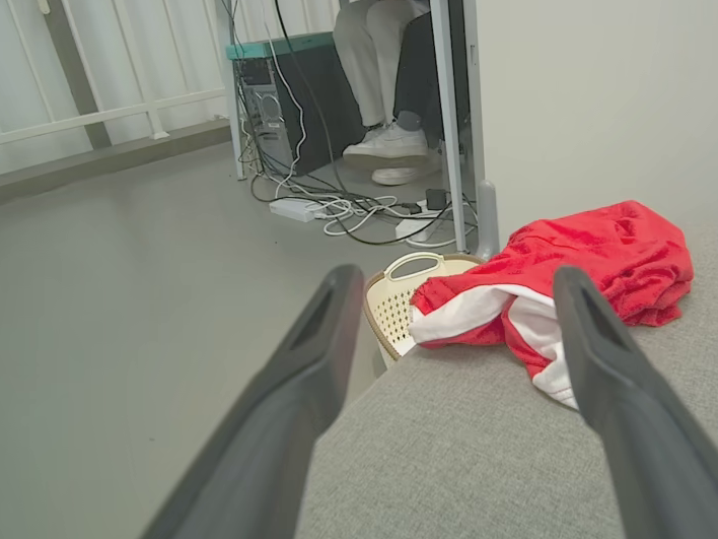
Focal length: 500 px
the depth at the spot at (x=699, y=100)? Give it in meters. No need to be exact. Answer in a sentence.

The spot at (x=699, y=100) is at a depth of 0.6 metres.

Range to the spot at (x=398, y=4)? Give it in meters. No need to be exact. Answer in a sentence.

In this image, the depth of the spot at (x=398, y=4) is roughly 1.7 metres.

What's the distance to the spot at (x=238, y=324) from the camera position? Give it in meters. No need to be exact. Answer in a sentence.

The distance from the camera to the spot at (x=238, y=324) is 1.2 metres.

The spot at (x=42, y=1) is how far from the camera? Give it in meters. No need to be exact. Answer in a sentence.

The spot at (x=42, y=1) appears at a camera distance of 2.4 metres.

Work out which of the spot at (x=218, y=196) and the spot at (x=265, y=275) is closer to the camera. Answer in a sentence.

Comparing how far the spot at (x=218, y=196) and the spot at (x=265, y=275) are from the camera, the nearer is the spot at (x=265, y=275).

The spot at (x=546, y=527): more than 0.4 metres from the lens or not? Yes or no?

No.

